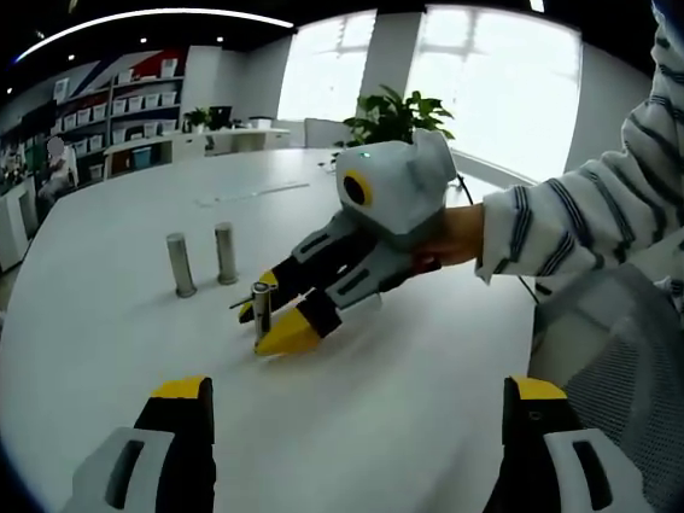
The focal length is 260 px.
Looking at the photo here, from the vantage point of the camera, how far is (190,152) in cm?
226.5

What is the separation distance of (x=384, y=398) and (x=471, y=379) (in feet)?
0.289

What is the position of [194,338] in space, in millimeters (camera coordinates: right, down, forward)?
(-131, 70, 190)

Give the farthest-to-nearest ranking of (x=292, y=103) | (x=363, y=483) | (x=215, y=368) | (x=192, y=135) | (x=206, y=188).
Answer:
(x=292, y=103) > (x=192, y=135) > (x=206, y=188) > (x=215, y=368) > (x=363, y=483)

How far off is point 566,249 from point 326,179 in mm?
660

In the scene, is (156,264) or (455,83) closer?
(156,264)

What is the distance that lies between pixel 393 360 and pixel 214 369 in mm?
152

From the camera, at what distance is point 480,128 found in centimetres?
197.9

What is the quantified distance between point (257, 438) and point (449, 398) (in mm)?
152

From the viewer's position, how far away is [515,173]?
1878 millimetres

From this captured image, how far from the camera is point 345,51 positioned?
2.689 metres

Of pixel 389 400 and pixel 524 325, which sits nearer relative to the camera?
pixel 389 400

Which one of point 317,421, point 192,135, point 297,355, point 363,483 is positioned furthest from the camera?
point 192,135

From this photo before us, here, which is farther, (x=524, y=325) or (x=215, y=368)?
(x=524, y=325)

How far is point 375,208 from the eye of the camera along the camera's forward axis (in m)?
0.168

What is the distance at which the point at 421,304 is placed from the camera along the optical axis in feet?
0.922

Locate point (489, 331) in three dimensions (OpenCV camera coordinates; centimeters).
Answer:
(17.0, 8.5, 25.2)

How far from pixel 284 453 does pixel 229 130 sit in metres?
3.368

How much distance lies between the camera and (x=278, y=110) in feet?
12.607

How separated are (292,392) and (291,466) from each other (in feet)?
0.191

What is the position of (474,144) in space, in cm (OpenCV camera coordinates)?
(127.4, -111.5, 207.9)

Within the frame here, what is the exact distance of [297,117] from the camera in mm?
3624

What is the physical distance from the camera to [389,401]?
0.559 feet
